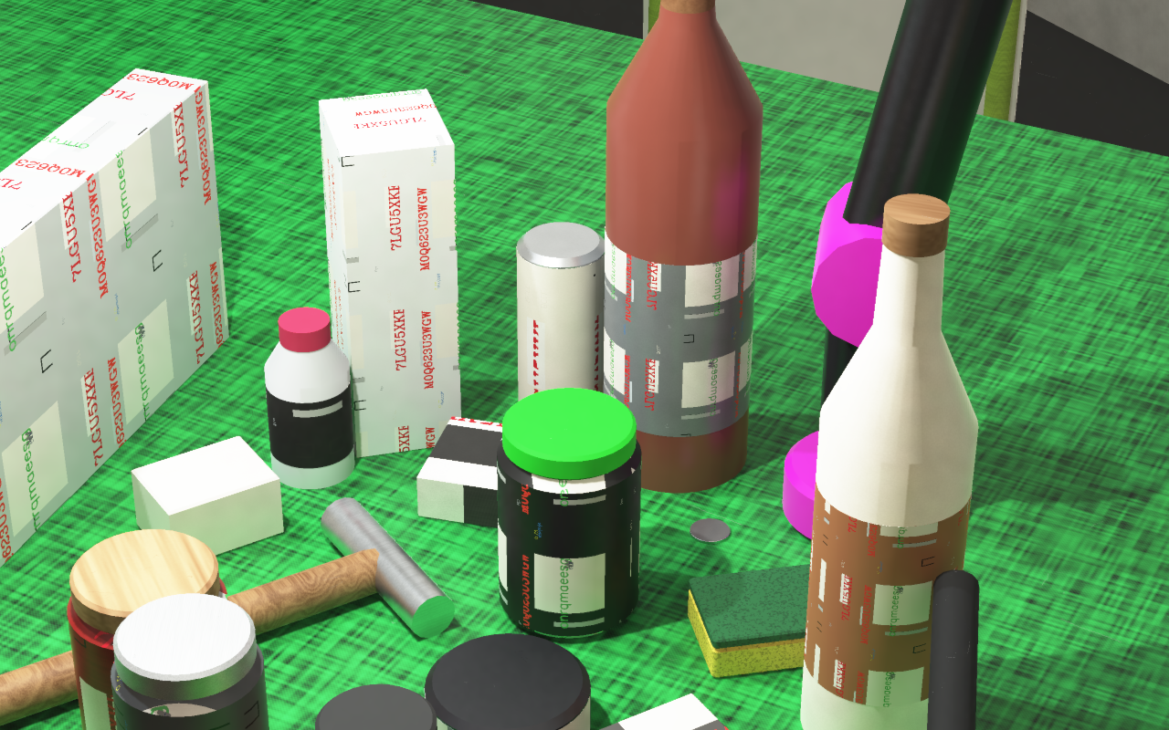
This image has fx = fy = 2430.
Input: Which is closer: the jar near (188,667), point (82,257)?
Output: jar near (188,667)
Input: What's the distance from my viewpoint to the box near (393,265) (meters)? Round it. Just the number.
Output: 1.4
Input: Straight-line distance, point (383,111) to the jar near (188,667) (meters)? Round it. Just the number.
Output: 0.4
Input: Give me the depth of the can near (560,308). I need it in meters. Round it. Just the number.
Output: 1.4
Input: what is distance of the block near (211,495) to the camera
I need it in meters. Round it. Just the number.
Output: 1.4
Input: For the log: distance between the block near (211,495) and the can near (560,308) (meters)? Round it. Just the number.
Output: 0.2
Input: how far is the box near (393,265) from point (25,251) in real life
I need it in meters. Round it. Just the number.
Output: 0.2
